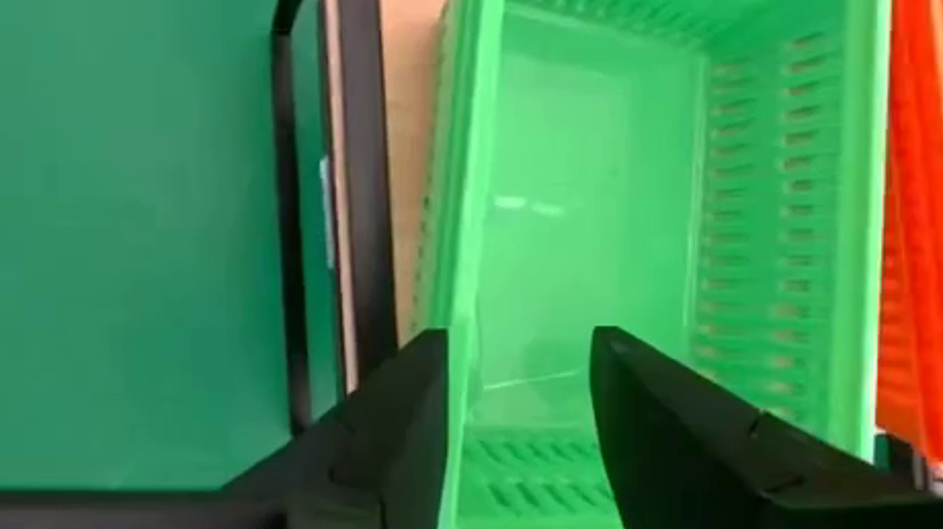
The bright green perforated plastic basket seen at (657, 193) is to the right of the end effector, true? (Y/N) Y
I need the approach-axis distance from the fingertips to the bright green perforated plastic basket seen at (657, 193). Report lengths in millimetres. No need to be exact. 111 millimetres
